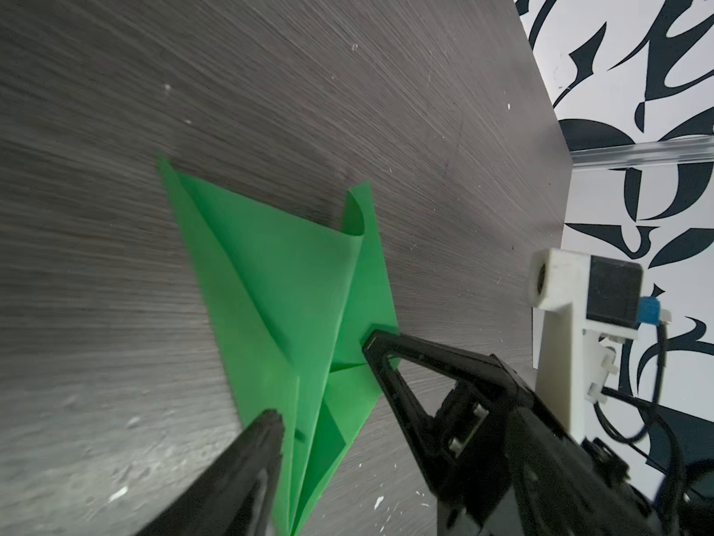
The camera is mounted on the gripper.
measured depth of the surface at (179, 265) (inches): 5
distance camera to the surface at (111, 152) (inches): 5
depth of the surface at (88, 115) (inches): 5
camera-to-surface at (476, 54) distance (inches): 11
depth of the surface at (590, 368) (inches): 6
